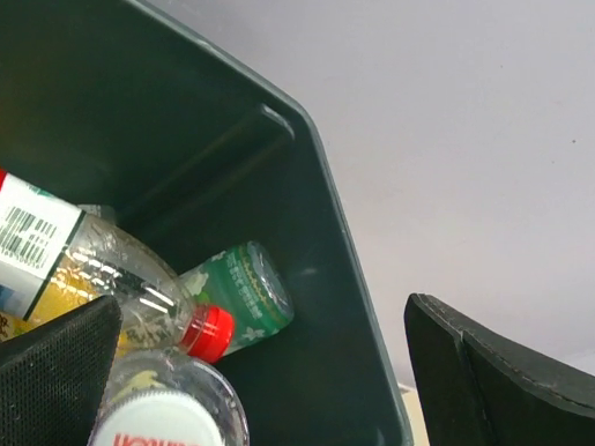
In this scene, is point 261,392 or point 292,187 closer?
point 261,392

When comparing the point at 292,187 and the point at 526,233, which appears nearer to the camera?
the point at 292,187

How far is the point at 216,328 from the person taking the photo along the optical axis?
0.903 ft

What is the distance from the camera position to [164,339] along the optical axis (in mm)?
260

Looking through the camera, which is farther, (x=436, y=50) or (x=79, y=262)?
(x=436, y=50)

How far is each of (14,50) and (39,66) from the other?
0.016 metres

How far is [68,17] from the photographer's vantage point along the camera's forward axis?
0.277 metres

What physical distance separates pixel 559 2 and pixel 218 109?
27.9 cm

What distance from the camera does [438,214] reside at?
61.5cm

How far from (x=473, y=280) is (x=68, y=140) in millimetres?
591

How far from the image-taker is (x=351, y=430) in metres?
0.308

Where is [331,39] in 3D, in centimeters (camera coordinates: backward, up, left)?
(-42.3, 15.2, -2.7)

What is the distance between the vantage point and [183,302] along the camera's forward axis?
27.3cm

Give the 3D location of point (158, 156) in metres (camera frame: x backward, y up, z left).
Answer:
(-0.392, 0.052, 0.109)

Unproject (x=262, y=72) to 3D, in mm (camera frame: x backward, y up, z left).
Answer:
(-449, 133, 31)

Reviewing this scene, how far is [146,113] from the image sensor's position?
35.2cm

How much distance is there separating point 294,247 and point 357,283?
58 mm

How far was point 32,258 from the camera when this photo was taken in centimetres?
21.8

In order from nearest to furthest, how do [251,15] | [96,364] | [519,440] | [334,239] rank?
[519,440]
[96,364]
[334,239]
[251,15]

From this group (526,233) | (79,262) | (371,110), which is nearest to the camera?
(79,262)

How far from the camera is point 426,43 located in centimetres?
42.6

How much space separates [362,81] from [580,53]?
18.6 cm
